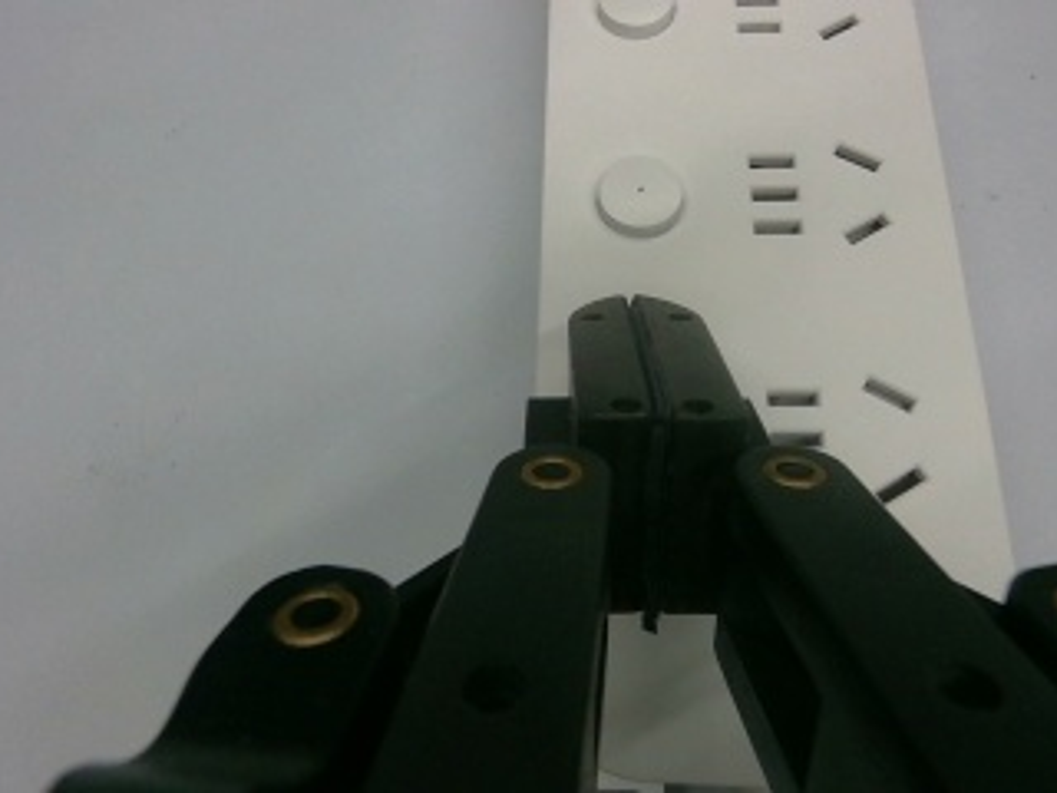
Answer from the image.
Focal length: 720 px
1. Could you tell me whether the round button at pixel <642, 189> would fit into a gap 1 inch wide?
Yes.
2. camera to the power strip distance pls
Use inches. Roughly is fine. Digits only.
5
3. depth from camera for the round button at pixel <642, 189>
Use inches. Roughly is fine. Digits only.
5
